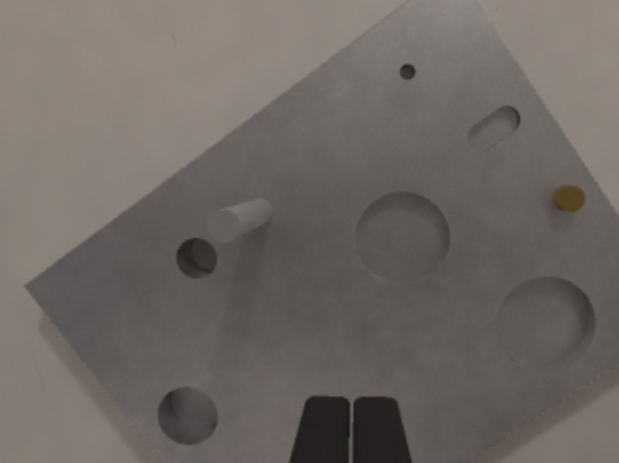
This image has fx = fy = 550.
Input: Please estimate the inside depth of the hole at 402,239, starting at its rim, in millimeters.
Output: 5 millimeters
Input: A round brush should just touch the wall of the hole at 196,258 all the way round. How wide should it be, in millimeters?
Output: 15 millimeters
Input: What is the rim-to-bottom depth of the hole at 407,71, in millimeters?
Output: 7 millimeters
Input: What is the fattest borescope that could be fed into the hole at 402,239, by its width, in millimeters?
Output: 34 millimeters
